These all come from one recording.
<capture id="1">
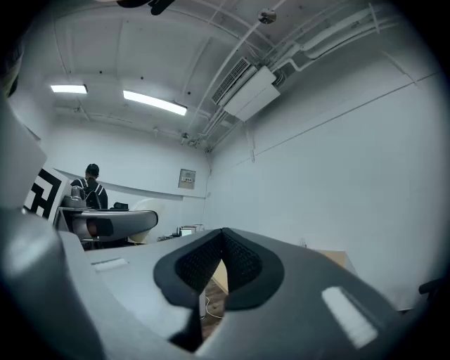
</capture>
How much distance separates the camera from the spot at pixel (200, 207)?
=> 281 cm
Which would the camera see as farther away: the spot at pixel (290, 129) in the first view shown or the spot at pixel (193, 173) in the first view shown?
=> The spot at pixel (193, 173) in the first view shown
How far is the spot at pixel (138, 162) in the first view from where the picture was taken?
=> 213 cm
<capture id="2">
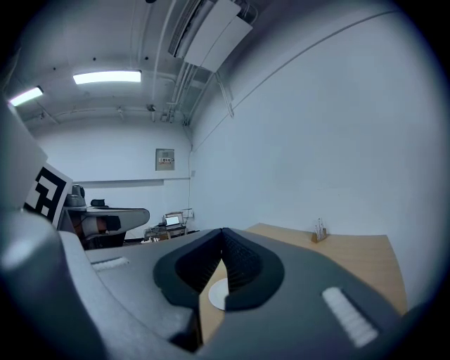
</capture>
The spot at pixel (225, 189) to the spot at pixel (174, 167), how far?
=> 152 cm
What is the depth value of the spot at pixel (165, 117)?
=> 212 cm
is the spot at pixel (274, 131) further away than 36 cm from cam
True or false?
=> True
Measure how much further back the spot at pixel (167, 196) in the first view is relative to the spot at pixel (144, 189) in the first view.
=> 32 cm
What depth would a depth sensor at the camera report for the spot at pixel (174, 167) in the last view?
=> 231 cm
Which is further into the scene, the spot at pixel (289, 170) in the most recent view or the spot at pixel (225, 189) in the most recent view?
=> The spot at pixel (225, 189) in the most recent view
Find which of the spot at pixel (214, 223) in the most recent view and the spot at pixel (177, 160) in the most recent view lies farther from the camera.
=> The spot at pixel (177, 160) in the most recent view
